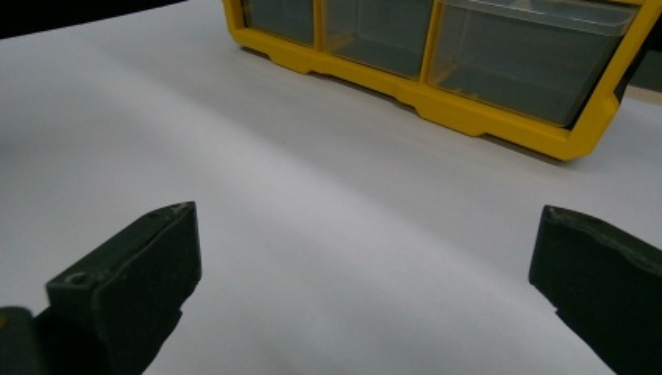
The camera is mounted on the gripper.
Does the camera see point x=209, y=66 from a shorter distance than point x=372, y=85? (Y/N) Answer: N.
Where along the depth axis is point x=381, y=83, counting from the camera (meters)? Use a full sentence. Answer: The range from the camera to point x=381, y=83 is 0.313 metres.
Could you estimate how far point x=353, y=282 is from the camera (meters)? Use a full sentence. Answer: Point x=353, y=282 appears at a camera distance of 0.180 metres.
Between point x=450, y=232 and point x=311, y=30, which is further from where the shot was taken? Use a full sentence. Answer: Comparing point x=450, y=232 and point x=311, y=30, the more distant object is point x=311, y=30.
